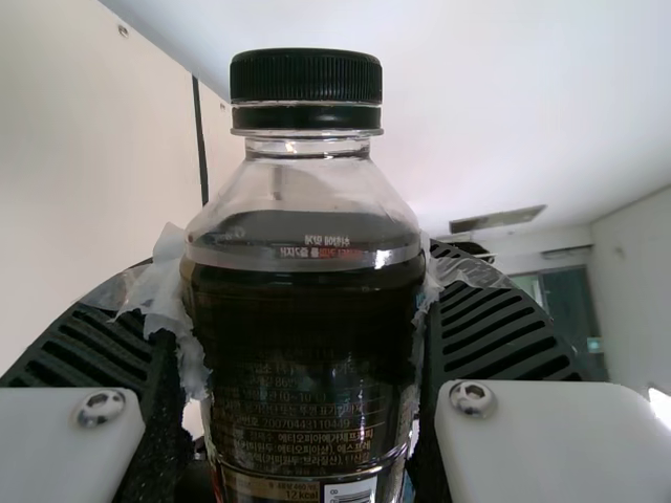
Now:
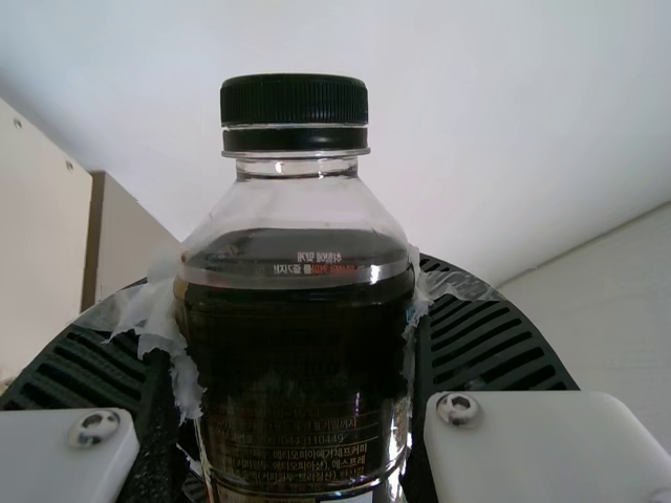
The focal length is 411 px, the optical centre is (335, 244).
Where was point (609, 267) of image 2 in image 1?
out of view
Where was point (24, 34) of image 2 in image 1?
[235, 50]
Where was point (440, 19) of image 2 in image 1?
out of view
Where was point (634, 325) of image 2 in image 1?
out of view
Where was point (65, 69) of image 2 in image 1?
hidden
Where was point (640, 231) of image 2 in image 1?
out of view
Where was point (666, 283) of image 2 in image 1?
out of view
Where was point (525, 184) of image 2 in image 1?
out of view
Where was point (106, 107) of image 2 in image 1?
hidden
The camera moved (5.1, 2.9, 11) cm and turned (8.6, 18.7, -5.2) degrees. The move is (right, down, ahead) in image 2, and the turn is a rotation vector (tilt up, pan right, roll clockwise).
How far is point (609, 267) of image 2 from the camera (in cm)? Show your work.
Match in image 1: out of view, so can't triangulate
Depth by eye: about 115.9 cm
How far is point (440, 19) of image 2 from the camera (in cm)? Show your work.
Match in image 1: out of view, so can't triangulate
Depth by eye: about 58.4 cm
